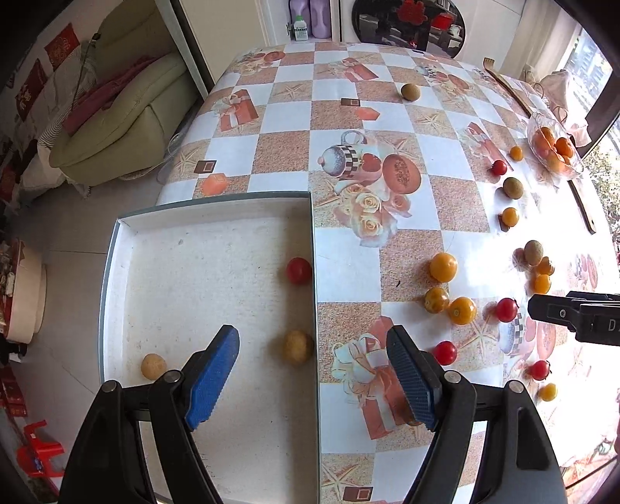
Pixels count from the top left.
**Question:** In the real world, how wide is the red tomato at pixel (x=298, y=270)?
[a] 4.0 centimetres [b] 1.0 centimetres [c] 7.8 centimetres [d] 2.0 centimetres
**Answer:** [d] 2.0 centimetres

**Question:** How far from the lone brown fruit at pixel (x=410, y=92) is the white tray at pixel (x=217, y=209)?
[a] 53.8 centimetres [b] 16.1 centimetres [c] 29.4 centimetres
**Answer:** [c] 29.4 centimetres

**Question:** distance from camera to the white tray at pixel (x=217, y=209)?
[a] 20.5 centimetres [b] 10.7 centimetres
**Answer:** [a] 20.5 centimetres

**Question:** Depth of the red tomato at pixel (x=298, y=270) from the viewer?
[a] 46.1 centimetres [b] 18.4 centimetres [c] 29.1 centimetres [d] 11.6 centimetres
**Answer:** [b] 18.4 centimetres

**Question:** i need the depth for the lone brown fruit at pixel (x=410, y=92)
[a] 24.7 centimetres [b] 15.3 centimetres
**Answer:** [a] 24.7 centimetres

